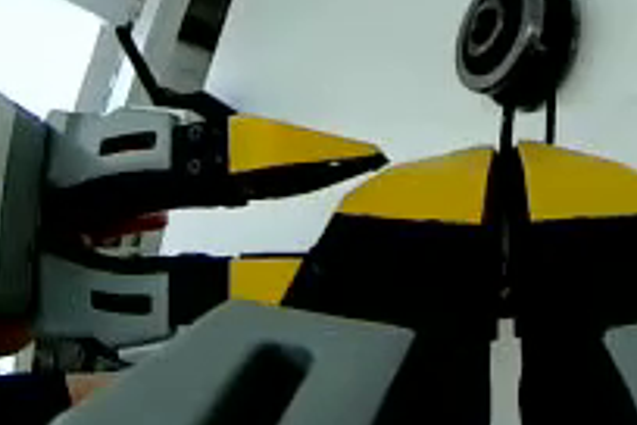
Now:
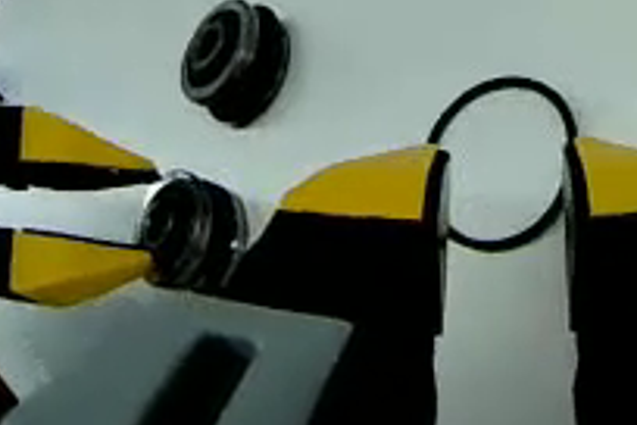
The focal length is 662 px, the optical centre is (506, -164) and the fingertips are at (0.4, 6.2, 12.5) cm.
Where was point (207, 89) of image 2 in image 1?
[492, 75]
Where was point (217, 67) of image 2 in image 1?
[500, 49]
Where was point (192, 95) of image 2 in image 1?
[472, 84]
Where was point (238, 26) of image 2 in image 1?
out of view
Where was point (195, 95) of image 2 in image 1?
[476, 84]
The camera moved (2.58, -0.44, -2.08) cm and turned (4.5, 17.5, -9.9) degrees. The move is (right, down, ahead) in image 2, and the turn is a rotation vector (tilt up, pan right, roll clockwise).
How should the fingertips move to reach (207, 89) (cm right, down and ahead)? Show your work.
Match in image 1: (492, 75)
Lens distortion: too large to triangulate
Depth: about 19.1 cm
Right of the camera: about -9.8 cm
Down from the camera: about 8.3 cm
From the fingertips = (right, down, depth) - fingertips = (-9.8, 8.3, 19.1) - (0.4, 6.2, 12.5) = (-10.2, 2.1, 6.6) cm
Between the fingers? no
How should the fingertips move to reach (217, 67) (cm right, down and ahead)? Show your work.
Match in image 1: (500, 49)
Lens distortion: too large to triangulate
Depth: about 19.5 cm
Right of the camera: about -9.6 cm
Down from the camera: about 7.6 cm
From the fingertips = (right, down, depth) - fingertips = (-9.6, 7.6, 19.5) - (0.4, 6.2, 12.5) = (-10.0, 1.4, 7.0) cm
Between the fingers? no
